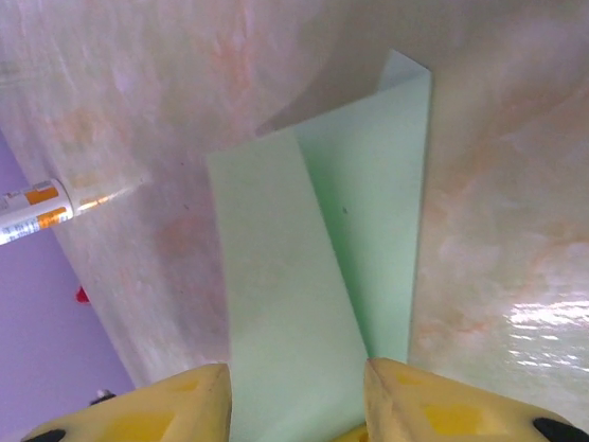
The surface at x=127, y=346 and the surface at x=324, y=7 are 55.4 cm apart.
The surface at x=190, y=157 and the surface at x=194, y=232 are 5.5 cm apart.
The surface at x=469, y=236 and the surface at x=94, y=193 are 36.2 cm apart.
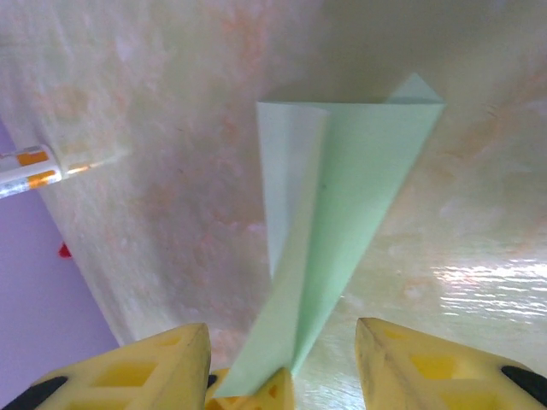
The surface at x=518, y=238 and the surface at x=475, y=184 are 2.2 cm apart.
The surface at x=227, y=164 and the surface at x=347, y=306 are 10.1 cm apart.
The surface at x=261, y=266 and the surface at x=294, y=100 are 10.6 cm apart.
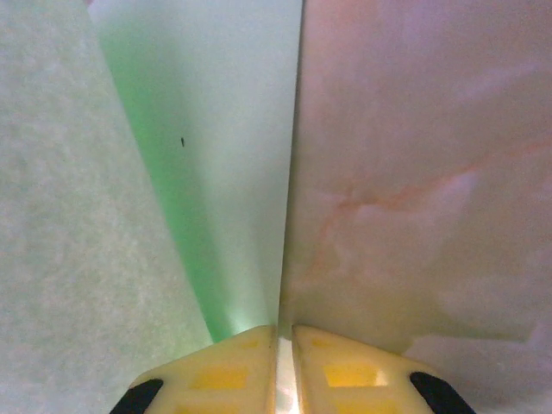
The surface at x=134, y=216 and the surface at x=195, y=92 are 4.3 cm apart.
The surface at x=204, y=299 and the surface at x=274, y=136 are 6.9 cm apart.
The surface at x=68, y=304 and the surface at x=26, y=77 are 5.3 cm apart.
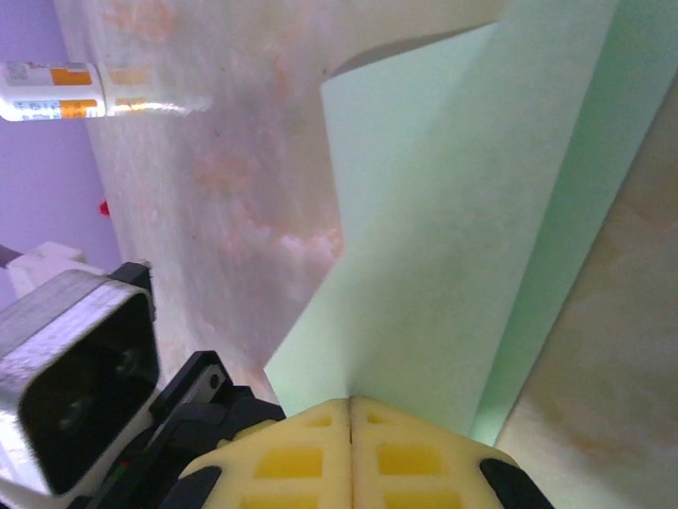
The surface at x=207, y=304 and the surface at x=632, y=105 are 26.3 cm apart.
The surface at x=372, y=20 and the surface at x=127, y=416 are 13.1 cm apart.
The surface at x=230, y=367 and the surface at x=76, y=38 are 43.0 cm apart.
